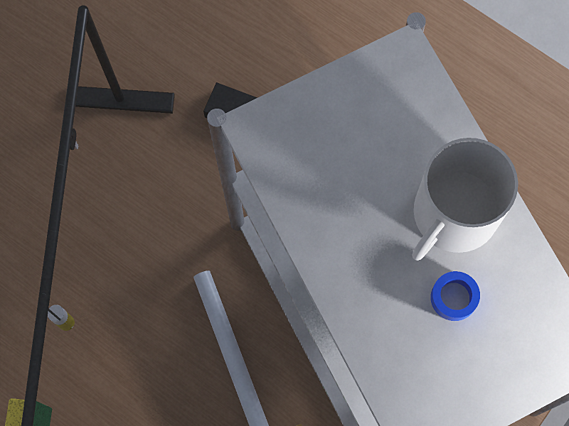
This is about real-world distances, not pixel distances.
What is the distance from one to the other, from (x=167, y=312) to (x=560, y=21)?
53.18 inches

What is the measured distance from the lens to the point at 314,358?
5.281 feet

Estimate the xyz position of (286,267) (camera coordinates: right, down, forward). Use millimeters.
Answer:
(2, 67, 1421)

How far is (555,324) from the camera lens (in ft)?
3.870

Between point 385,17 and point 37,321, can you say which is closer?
point 37,321

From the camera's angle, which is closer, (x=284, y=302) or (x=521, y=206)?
(x=521, y=206)

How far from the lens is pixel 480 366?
3.835ft

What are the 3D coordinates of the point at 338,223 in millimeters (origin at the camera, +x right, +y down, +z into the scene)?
(57, 11, 1210)

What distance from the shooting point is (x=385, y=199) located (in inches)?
47.89

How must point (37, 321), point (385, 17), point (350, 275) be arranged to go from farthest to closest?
point (385, 17) → point (37, 321) → point (350, 275)

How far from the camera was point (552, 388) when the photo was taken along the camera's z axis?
116.2 cm

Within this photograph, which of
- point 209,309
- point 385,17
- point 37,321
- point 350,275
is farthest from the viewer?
point 385,17

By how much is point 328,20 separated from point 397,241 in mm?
647

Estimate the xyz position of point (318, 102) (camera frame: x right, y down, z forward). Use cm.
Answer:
(3.6, -11.9, 124.6)

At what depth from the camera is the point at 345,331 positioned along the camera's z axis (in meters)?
1.180

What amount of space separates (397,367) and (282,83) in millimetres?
676

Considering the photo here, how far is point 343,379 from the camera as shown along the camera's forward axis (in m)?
1.384

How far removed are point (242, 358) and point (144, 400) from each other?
0.491 ft

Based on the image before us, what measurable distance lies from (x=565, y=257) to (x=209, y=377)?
0.538m

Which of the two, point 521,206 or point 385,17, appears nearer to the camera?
point 521,206

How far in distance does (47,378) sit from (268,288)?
0.336 m

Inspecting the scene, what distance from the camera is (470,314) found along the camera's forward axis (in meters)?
1.169

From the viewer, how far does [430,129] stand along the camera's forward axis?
48.67 inches
